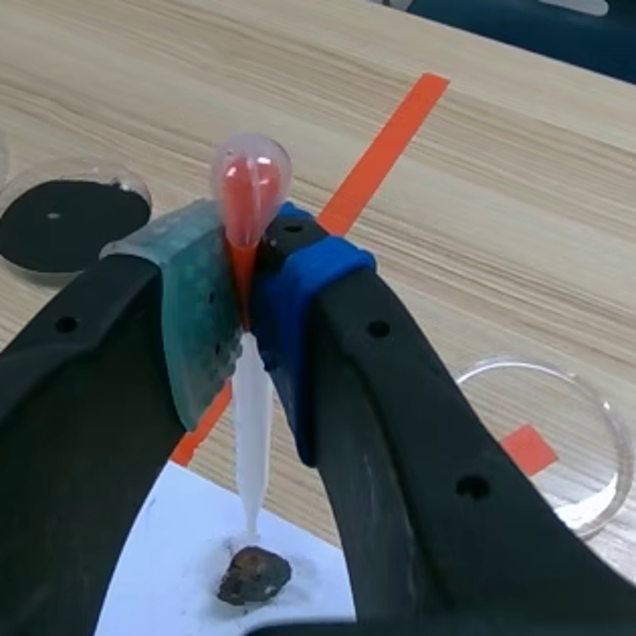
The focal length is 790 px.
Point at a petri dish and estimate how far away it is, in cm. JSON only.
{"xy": [554, 422], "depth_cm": 36.9}
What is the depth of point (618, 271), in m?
0.433
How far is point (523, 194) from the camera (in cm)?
47.1
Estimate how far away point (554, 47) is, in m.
1.086
